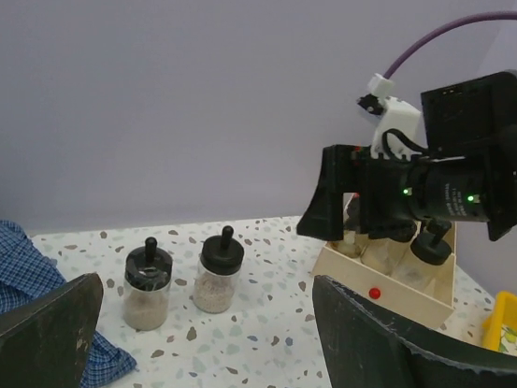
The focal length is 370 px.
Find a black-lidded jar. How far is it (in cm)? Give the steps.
Position in the image: (149, 264)
Edge pixels: (125, 282), (169, 285)
Apparent size = √((169 - 125)² + (285 - 282)²) = 44 px
Physical size ≈ 5.8 cm
Depth = focal length · physical size / apparent size = 370 · 5.8 / 44 = 48.8 cm
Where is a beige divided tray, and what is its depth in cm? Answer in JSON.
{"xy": [429, 307], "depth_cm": 58.6}
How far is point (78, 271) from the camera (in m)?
0.59
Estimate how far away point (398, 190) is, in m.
0.35
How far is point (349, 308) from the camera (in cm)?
10.9
